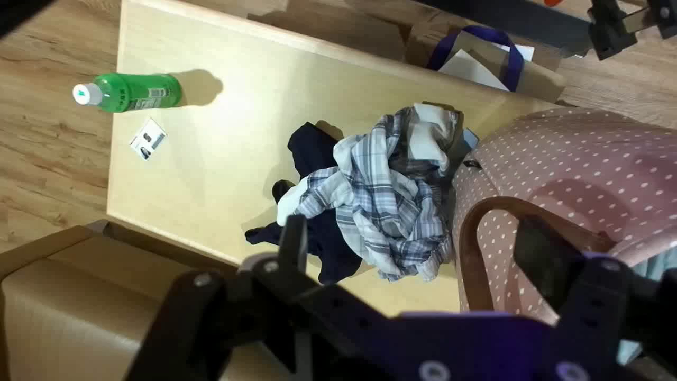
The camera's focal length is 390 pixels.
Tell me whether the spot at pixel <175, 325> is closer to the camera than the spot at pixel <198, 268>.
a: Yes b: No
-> a
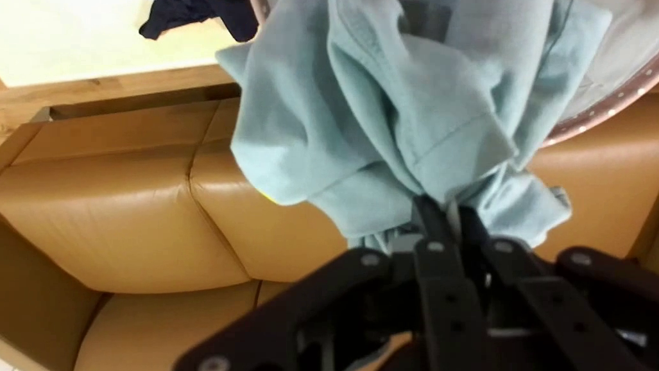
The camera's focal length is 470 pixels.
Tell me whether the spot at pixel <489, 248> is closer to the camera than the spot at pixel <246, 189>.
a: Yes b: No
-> a
